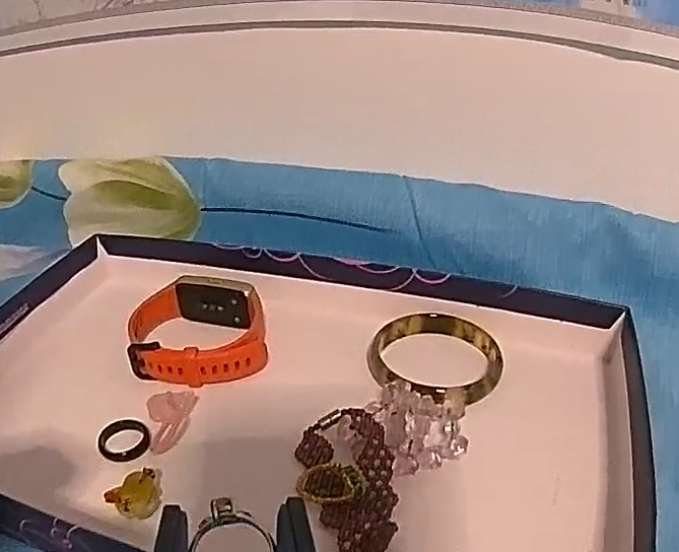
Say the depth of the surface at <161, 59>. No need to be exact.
About 40 centimeters
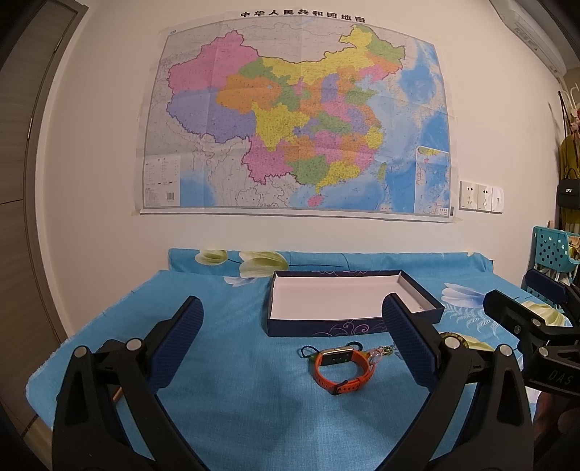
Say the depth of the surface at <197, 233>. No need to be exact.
About 56 centimeters
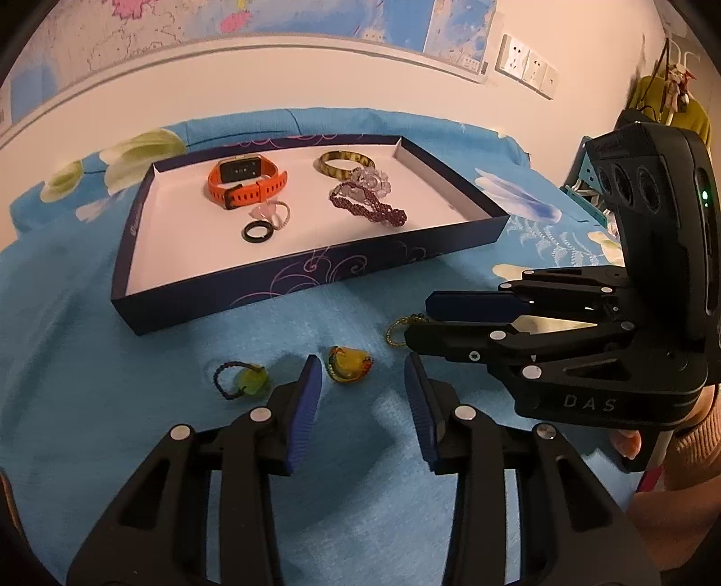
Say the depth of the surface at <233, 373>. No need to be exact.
About 12 centimeters
